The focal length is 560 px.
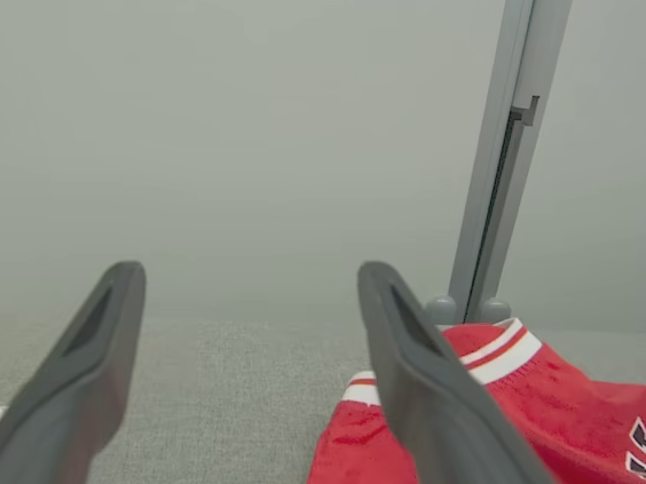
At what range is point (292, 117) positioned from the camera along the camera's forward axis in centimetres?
63.8

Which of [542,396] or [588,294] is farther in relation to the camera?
[588,294]

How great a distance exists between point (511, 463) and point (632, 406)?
0.245m

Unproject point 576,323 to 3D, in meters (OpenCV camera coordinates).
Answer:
(0.334, 0.109, 0.778)

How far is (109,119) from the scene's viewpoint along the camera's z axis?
0.620m

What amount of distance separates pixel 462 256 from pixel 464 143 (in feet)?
0.482

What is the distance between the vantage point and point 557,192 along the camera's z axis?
2.305 ft

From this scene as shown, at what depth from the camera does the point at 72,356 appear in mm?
77

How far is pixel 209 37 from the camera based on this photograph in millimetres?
597

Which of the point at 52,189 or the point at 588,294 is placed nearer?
the point at 52,189

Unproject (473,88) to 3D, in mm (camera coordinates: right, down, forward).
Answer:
(166, -170, 644)

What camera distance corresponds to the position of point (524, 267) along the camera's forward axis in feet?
2.427

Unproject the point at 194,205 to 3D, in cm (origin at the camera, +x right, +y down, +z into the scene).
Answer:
(-15.6, -4.3, 66.9)

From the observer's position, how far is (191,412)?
0.316m

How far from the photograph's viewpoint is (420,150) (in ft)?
2.184

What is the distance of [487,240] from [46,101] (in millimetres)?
555

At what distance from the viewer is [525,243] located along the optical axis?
0.726 m

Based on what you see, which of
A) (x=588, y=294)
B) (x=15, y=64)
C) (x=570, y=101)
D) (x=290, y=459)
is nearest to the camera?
(x=290, y=459)

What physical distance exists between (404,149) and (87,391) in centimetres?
61.7

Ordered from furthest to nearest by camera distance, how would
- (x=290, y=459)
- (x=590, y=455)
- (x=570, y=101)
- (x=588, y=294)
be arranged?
(x=588, y=294)
(x=570, y=101)
(x=290, y=459)
(x=590, y=455)

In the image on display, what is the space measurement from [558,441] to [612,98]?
0.528 meters

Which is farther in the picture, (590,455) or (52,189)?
(52,189)

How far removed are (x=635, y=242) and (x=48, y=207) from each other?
2.384 ft
